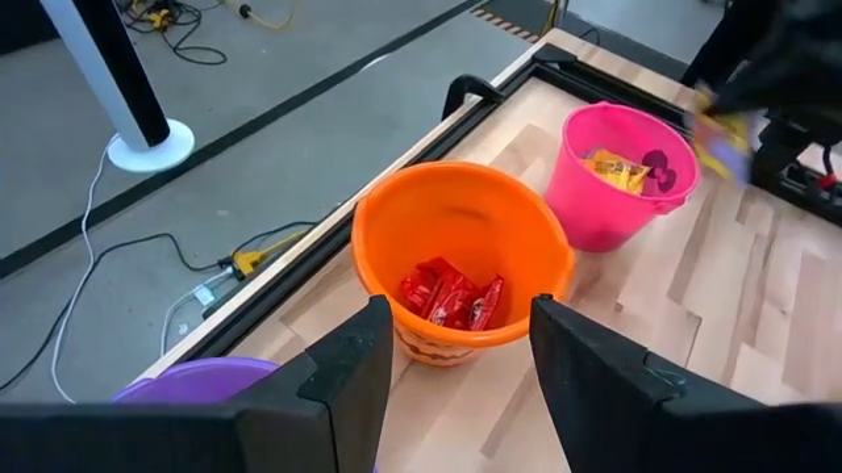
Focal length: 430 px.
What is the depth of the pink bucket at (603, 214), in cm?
47.2
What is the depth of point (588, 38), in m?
2.515
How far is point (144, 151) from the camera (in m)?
1.577
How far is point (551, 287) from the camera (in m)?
0.316
